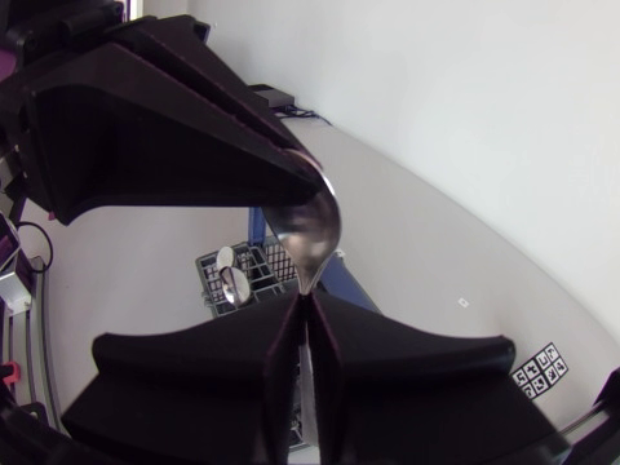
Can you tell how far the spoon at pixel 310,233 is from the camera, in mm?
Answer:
93 millimetres.
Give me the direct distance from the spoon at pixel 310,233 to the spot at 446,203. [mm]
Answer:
~680 millimetres
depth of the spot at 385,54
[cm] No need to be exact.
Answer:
69 centimetres, roughly.
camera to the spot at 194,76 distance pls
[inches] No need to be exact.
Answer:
Maybe 3 inches.
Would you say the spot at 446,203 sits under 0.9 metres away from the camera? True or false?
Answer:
True
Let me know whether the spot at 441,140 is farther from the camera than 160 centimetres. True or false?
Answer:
False
